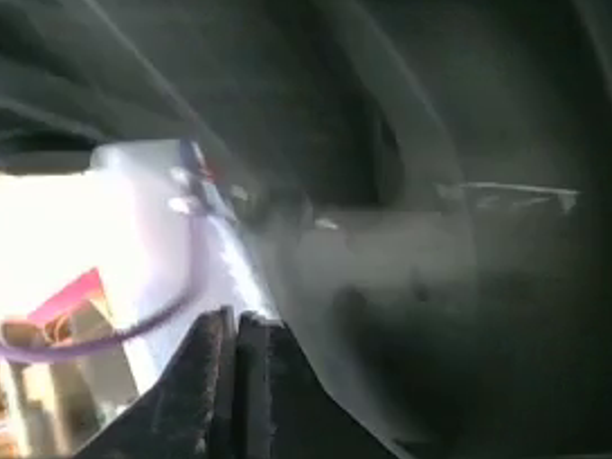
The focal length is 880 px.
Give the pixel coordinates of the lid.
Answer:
(554, 208)

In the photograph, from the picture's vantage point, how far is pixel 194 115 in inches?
3.87

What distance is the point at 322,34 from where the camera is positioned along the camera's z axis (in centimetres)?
9.5

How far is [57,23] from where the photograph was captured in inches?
3.95

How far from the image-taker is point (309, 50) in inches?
3.74

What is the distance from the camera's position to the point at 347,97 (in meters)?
0.098

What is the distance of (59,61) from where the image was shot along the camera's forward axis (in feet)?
0.352

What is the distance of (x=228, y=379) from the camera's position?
0.111m

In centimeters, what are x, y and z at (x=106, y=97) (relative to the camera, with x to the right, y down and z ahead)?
(-2.4, -1.6, 10.7)

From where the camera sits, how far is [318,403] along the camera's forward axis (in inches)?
3.98
